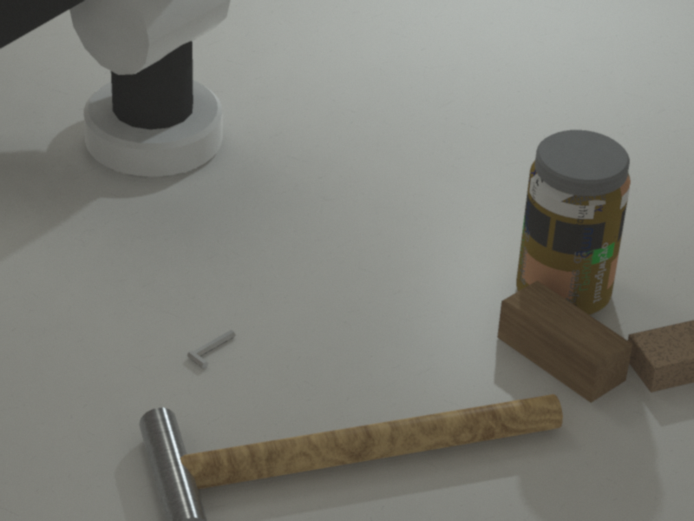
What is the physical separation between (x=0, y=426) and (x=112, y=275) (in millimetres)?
188

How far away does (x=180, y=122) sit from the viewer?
1.564 metres

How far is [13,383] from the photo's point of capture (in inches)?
53.11

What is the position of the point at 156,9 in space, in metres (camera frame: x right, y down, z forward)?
(-0.152, -0.200, 1.467)

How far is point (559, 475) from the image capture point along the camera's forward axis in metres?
1.296

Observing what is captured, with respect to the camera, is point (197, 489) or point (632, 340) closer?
point (197, 489)

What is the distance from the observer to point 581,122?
1.655 meters

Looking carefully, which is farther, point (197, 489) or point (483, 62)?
point (483, 62)

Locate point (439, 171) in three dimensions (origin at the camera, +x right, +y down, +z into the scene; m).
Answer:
(0.080, -0.077, 1.586)

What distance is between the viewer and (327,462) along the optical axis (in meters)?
1.278

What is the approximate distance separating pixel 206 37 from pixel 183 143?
229 millimetres

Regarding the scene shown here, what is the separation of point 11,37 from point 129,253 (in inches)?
7.84

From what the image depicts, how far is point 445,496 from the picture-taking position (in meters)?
1.276

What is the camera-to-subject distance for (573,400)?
1.359 m

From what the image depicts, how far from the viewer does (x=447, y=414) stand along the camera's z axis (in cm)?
130.4

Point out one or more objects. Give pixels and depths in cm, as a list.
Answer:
- hammer (324, 447): 127.6 cm
- jar (575, 217): 136.8 cm

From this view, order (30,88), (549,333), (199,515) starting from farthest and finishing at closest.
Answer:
1. (30,88)
2. (549,333)
3. (199,515)

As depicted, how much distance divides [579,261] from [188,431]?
323 mm
